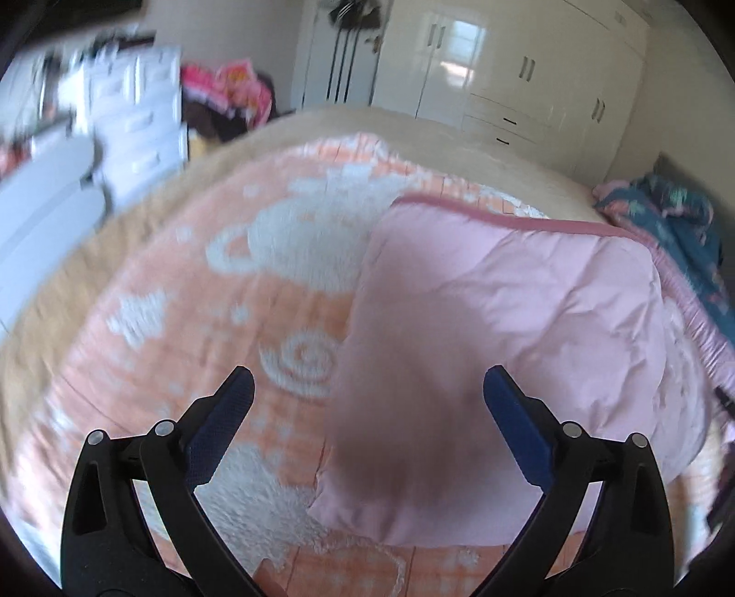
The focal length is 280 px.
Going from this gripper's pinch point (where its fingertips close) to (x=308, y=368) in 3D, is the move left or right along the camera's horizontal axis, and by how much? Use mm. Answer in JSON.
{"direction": "left", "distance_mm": 46}

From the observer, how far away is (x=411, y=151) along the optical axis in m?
0.72

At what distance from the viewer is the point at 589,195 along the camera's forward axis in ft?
3.82

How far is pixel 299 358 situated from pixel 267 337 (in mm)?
34

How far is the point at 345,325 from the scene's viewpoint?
256mm

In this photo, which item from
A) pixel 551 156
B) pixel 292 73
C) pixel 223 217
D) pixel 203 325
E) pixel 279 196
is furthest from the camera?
pixel 292 73

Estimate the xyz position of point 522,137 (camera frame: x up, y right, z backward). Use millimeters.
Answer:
(1364, 1365, -1942)

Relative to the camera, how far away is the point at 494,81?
1.68 m

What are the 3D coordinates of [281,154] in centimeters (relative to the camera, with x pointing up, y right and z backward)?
(28.0, -17.4, -50.6)

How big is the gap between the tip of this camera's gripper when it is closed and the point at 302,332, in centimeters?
12.1

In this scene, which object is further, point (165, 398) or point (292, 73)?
point (292, 73)

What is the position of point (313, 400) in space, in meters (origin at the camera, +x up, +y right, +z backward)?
(-0.080, -0.040, -0.198)

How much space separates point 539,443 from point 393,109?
257.1 cm

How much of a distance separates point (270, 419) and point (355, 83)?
3.07 meters

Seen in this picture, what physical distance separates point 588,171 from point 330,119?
8.391 feet

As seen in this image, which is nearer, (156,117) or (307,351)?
(307,351)

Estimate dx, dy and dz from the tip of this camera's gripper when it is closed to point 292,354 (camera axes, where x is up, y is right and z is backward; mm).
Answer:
(-15, -60, -90)

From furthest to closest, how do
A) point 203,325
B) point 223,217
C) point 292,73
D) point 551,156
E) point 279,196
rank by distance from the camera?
point 292,73, point 551,156, point 279,196, point 223,217, point 203,325

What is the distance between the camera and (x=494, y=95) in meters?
1.76

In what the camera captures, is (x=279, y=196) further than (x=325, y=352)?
Yes

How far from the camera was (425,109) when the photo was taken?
1998mm

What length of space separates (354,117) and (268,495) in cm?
115.1

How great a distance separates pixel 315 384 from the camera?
0.685 ft

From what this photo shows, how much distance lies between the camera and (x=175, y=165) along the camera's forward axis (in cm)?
102.0

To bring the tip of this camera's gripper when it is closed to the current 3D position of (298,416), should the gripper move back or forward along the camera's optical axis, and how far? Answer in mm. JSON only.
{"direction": "forward", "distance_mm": 55}

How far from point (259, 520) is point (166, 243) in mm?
302

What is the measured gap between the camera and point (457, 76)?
1.74m
